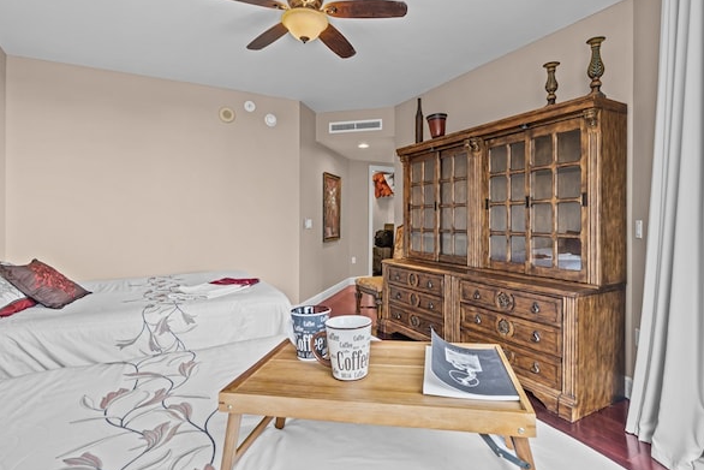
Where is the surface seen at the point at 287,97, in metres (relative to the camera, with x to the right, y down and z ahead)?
(-0.74, -1.58, 4.53)

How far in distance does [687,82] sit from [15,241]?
4769 millimetres

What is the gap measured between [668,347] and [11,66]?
5.03 meters

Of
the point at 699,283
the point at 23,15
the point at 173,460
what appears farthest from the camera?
the point at 23,15

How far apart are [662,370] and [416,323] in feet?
5.78

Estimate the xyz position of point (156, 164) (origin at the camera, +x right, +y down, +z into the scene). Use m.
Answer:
(-1.95, -0.71, 3.95)

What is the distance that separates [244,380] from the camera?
3.02 feet

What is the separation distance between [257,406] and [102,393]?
0.75 meters

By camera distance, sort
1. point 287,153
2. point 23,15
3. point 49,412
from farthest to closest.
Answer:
point 287,153
point 23,15
point 49,412

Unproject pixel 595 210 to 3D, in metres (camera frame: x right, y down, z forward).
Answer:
(1.38, -0.14, 2.17)

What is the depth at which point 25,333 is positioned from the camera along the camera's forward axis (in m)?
1.70

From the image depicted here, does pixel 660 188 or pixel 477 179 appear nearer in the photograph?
pixel 660 188

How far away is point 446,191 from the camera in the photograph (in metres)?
3.27

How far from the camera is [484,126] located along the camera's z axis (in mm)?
2782

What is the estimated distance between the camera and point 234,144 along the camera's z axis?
4.32 m

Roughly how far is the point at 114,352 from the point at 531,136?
2654 mm

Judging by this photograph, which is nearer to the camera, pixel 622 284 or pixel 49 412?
pixel 49 412

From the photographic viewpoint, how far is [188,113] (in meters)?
4.09

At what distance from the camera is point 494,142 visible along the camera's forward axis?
9.15ft

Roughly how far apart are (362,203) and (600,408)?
5017 millimetres

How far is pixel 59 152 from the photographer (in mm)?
3572

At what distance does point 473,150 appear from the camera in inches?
115
